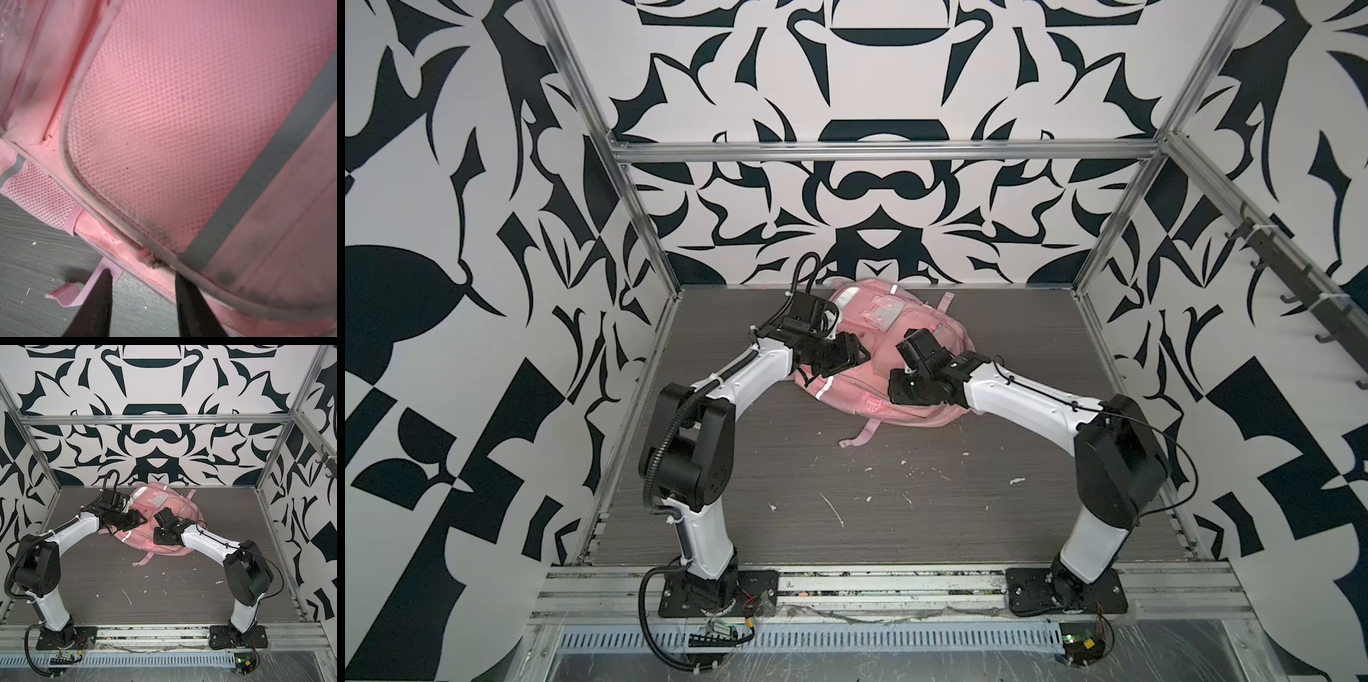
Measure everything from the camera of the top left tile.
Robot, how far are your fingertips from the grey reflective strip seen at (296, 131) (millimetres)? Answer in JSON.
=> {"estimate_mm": 89}
